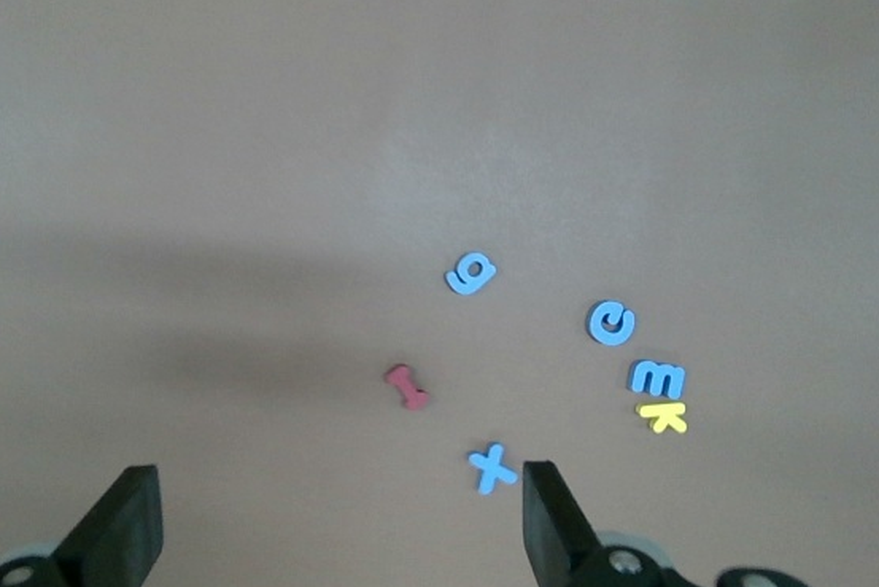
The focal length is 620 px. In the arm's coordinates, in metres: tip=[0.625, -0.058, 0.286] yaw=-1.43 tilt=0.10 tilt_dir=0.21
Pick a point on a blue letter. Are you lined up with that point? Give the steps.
Blue letter: at (611, 323)
Going straight down, the gripper lands at: (367, 321)
Offset right in the picture ≈ 0.177 m
Offset up in the picture ≈ -0.002 m
Picture right, in the arm's axes = (cos(yaw), sin(yaw)) = (cos(-1.43), sin(-1.43)) = (0.140, -0.990)
Picture up, in the arm's axes = (-sin(yaw), cos(yaw)) = (0.990, 0.140)
Move = offset right × picture right + offset up × picture up = 0.177 × (0.140, -0.990) + (-0.002) × (0.990, 0.140) = (0.023, -0.176) m
Target = tip + move = (0.625, -0.058) + (0.023, -0.176) = (0.648, -0.234) m
Length of the move = √(0.023² + (-0.176)²) = 0.177 m
Lined up (within 0.02 m)? 0.177 ≥ 0.02, so no
